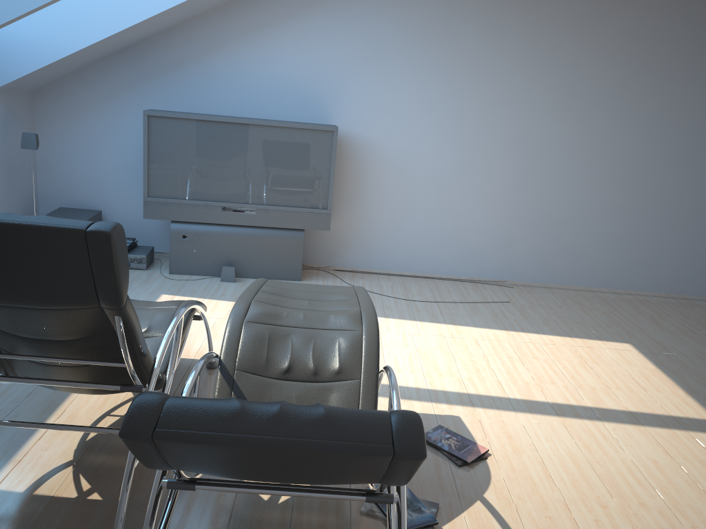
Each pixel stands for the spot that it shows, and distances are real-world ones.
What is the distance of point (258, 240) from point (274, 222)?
22 cm

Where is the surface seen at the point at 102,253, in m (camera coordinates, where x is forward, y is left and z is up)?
(1.98, 0.81, 0.03)

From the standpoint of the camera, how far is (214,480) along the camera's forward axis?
204 cm

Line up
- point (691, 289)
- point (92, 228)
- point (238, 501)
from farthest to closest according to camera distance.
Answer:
point (691, 289)
point (238, 501)
point (92, 228)

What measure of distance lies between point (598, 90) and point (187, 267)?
4.20 m

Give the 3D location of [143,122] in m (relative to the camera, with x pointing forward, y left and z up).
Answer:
(5.81, 1.99, 1.35)

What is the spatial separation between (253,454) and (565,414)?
2683 millimetres

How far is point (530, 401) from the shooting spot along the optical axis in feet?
12.4

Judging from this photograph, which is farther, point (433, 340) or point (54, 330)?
point (433, 340)

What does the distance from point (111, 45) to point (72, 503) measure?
13.4 ft

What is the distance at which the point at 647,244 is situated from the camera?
620cm

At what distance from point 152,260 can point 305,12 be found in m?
2.73

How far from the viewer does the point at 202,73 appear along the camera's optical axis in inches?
224

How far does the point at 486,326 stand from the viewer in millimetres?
5033

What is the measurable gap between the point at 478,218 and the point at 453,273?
0.62 m

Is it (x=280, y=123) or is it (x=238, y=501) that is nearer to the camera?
(x=238, y=501)

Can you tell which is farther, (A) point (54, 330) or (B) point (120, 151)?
(B) point (120, 151)

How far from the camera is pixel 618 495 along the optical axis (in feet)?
9.58

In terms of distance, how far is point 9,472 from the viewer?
8.79ft

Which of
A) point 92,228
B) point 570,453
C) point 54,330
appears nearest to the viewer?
point 92,228

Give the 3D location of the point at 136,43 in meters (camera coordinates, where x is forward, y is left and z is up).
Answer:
(5.62, 1.99, 2.03)

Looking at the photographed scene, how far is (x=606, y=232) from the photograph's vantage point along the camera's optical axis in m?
6.16

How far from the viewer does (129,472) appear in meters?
2.29
